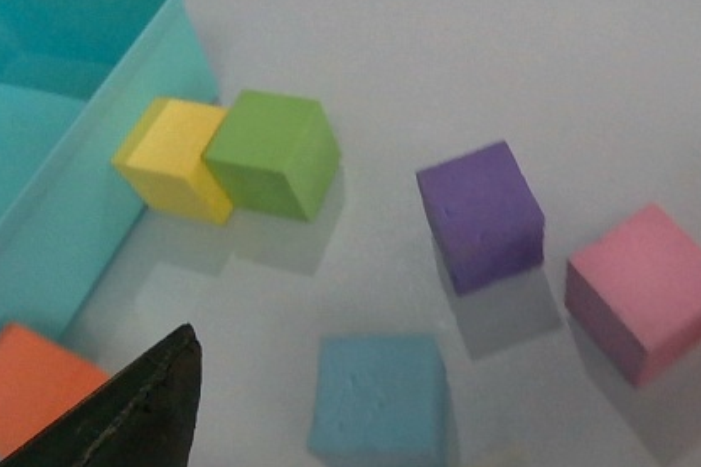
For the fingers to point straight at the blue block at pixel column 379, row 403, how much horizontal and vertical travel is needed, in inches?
1.2 inches to the left, 7.1 inches down
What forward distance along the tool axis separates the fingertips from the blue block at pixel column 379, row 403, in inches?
6.3 inches
